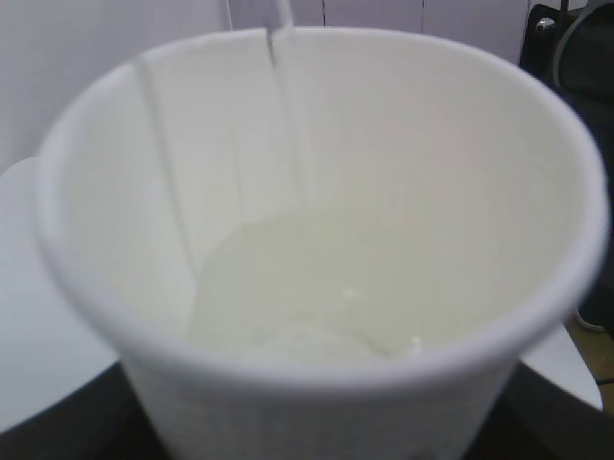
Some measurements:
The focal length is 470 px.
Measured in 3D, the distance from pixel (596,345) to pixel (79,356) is 113.9 cm.
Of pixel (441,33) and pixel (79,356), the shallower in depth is pixel (79,356).
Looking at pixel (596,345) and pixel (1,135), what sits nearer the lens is pixel (1,135).
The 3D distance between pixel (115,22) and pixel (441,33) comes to 74.8 cm.
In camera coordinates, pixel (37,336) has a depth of 35.2 cm.
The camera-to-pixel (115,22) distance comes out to 71.2 cm.
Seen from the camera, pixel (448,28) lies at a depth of 111.9 cm.
